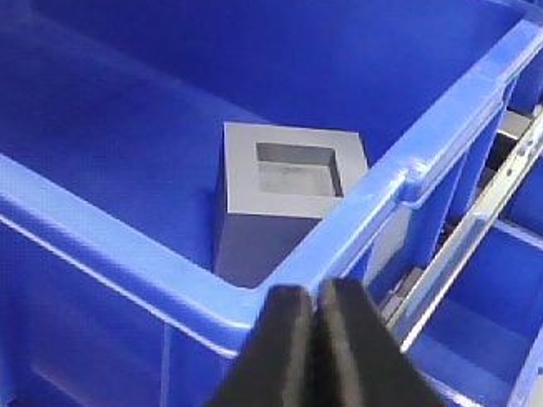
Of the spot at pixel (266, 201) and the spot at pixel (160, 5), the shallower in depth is the spot at pixel (266, 201).
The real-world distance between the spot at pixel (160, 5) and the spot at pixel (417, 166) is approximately 39 centimetres.
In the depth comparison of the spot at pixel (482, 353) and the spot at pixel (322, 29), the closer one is the spot at pixel (322, 29).
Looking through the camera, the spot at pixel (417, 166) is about 35 centimetres away.
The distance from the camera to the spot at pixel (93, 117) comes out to 65 centimetres.
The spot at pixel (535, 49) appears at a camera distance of 47 centimetres.
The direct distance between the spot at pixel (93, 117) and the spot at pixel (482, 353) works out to 82 centimetres.
